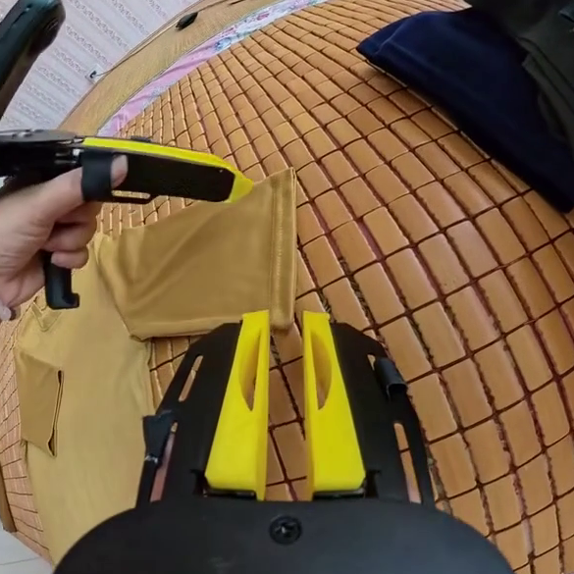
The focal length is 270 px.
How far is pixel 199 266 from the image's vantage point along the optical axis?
24.6cm

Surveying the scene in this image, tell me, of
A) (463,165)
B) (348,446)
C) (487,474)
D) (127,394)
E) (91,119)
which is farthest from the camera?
(91,119)

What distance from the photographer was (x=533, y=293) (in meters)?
0.133

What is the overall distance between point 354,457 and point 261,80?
1.376ft

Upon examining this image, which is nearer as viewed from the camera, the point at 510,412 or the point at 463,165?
the point at 510,412

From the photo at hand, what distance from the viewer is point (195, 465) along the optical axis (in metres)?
0.056

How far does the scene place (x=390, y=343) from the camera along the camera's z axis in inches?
6.36

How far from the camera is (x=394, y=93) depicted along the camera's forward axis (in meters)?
0.224

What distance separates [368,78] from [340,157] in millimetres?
125

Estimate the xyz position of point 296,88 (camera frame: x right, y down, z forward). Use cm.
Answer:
(1.1, -23.7, 28.2)

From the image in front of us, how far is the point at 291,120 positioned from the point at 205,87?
23.9 cm

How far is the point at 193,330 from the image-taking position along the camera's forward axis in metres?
0.223

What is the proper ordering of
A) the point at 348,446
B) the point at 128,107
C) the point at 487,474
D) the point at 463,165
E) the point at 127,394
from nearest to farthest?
the point at 348,446 → the point at 487,474 → the point at 463,165 → the point at 127,394 → the point at 128,107

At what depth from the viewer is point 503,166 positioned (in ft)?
0.531

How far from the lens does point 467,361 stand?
0.457 feet

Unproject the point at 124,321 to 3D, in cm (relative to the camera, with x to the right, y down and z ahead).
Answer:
(-18.5, 3.6, 27.8)

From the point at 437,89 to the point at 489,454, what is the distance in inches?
10.64

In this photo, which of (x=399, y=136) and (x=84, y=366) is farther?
(x=84, y=366)

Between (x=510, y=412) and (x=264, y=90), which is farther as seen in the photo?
(x=264, y=90)

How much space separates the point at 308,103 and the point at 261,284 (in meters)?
0.210

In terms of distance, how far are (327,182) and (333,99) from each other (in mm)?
116

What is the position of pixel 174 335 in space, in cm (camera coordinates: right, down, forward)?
(-10.2, 4.2, 23.2)

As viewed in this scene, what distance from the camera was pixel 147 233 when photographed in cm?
30.2
